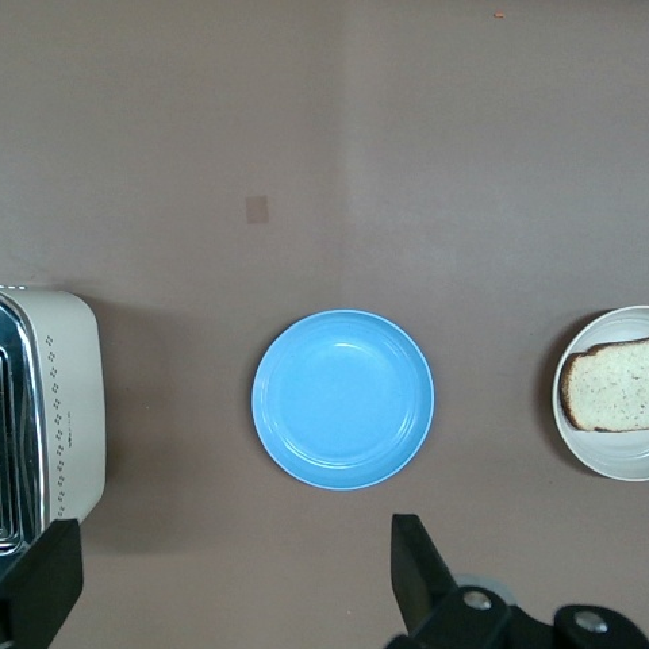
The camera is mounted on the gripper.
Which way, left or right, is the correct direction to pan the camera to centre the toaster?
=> left
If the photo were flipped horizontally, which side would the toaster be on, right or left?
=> right
